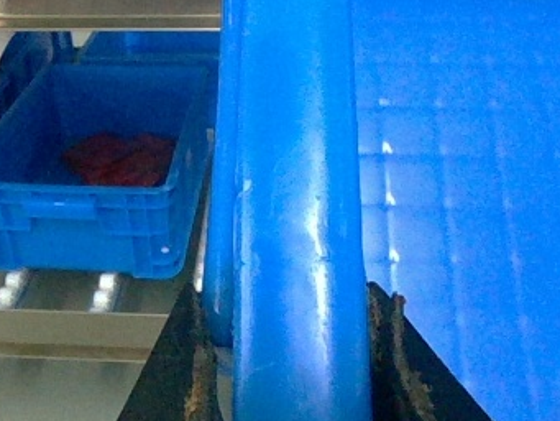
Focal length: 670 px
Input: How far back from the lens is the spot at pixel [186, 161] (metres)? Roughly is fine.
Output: 0.96 m.
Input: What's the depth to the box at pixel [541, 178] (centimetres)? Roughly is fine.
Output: 25 cm.
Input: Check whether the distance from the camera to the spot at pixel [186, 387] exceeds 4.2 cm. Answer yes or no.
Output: Yes.
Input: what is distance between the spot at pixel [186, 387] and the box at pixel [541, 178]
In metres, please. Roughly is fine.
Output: 0.21 m.
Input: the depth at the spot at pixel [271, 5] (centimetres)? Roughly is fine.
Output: 10 cm.
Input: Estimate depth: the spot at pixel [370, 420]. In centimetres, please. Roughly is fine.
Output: 8 cm.
